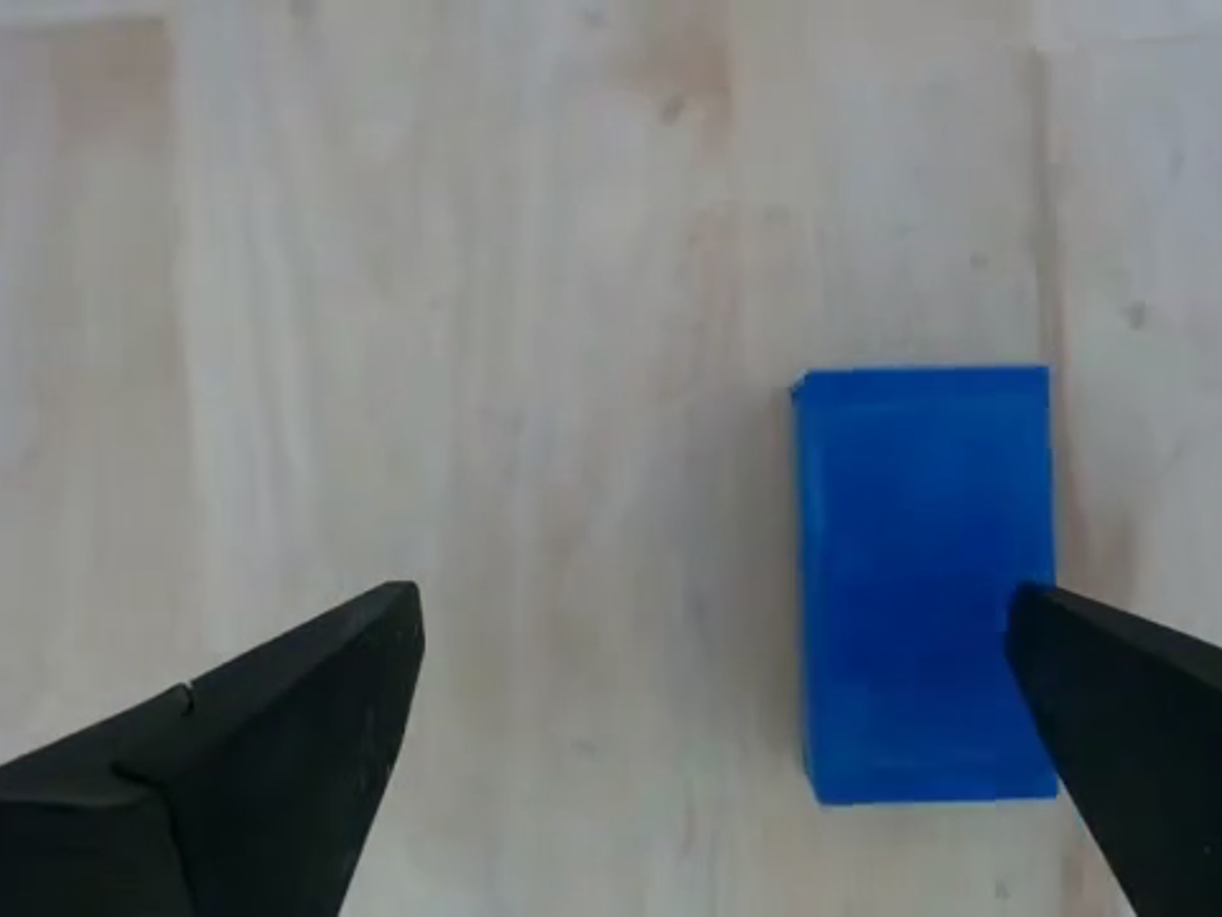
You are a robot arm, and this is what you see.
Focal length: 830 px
**The blue block at column 925, row 457 length, in mm? Format: JSON**
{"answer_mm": 55}

**What's the minimum gripper opening that fits around the blue block at column 925, row 457, in mm? Format: JSON**
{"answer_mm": 31}

**How far does the blue block at column 925, row 457 lie from the point of view of this shot, in mm? Format: JSON**
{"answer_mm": 104}

